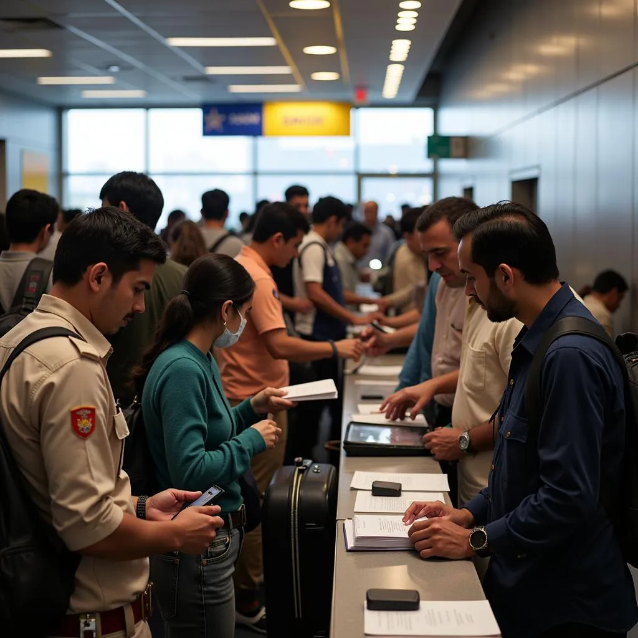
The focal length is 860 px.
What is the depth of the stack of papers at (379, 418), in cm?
375.8
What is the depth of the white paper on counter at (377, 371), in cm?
550.8
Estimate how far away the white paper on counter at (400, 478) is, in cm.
292.2
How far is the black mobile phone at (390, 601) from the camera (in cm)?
191.5
